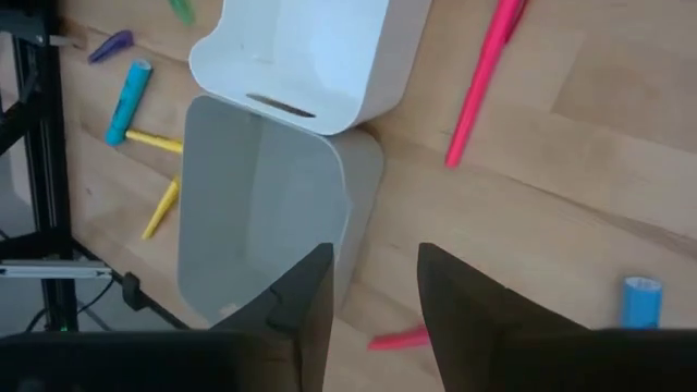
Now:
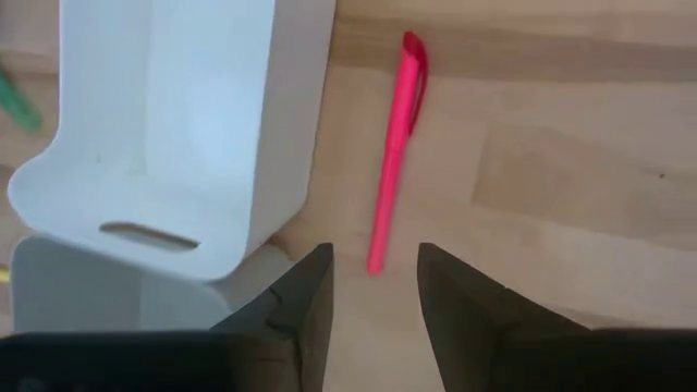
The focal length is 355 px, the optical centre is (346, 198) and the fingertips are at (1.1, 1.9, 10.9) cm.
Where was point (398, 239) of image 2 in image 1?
[477, 140]
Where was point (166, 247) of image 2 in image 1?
[292, 113]
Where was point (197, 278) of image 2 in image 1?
[314, 132]
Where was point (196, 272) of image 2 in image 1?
[313, 129]
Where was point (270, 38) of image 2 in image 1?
out of view
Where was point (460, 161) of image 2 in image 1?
[548, 72]
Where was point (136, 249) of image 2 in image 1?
[272, 110]
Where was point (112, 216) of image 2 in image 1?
[253, 89]
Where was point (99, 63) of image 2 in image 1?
out of view
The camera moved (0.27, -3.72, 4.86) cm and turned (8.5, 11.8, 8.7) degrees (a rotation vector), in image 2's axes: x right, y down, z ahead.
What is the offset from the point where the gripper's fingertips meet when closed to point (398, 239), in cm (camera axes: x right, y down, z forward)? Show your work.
Same point in image 1: (477, 140)
Lens distortion: small
With the camera's turn undone = (477, 140) rotated by (-8.5, -11.8, -8.7) degrees = (392, 182)
Disparity in y = 182 − 239 = -57 px
Pixels from centre = 182 − 198 = -16 px
Depth = (focal length × move down − pixels from centre × move ahead) / disparity = (355 × (-3.72) − (-16) × 4.86) / (-57) = (-1320.6 − (-77.76)) / (-57) = -1242.84 / (-57) = 21.8 cm
Right of the camera = (x − centre x) × depth / focal length = (398 − 346) × 21.8 / 355 = 3.2 cm
Down from the camera = (y − centre y) × depth / focal length = (239 − 198) × 21.8 / 355 = 2.5 cm
Offset = (right, down, depth) − fingertips = (3.2, 2.5, 21.8) − (1.1, 1.9, 10.9) = (2.1, 0.6, 10.9) cm
If I closed now, would that point be between the fingertips? no
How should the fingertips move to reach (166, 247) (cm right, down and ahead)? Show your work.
Same point in image 1: (292, 113)
Lens distortion: small
With the camera's turn undone = (292, 113) rotated by (-8.5, -11.8, -8.7) degrees = (207, 179)
Disparity in y = 179 − 247 = -68 px
Pixels from centre = 179 − 198 = -19 px
Depth = (focal length × move down − pixels from centre × move ahead) / disparity = (355 × (-3.72) − (-19) × 4.86) / (-68) = (-1320.6 − (-92.34)) / (-68) = -1228.26 / (-68) = 18.1 cm
Right of the camera = (x − centre x) × depth / focal length = (166 − 346) × 18.1 / 355 = -9.2 cm
Down from the camera = (y − centre y) × depth / focal length = (247 − 198) × 18.1 / 355 = 2.5 cm
Offset = (right, down, depth) − fingertips = (-9.2, 2.5, 18.1) − (1.1, 1.9, 10.9) = (-10.3, 0.6, 7.2) cm
If I closed now, would that point be between the fingertips? no
